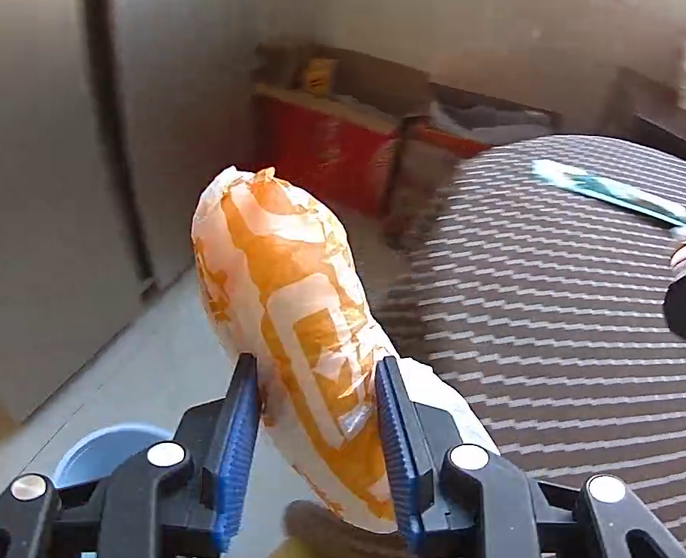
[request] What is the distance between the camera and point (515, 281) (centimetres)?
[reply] 25.6 cm or so.
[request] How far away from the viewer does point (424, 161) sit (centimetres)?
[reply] About 112.5 cm from the camera.
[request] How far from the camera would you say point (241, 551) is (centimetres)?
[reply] 72.0 cm, roughly.
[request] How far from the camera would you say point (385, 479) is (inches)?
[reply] Depth: 4.4 in.
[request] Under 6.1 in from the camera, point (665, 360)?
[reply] nope
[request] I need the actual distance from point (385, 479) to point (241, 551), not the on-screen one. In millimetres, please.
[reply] Close to 775 mm.
